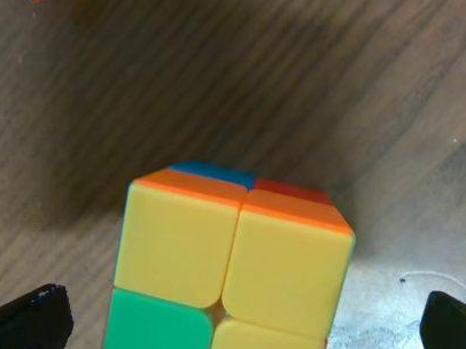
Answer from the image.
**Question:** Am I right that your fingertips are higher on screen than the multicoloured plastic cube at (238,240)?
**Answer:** no

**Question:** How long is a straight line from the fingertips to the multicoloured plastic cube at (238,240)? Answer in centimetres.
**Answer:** 2.7 cm

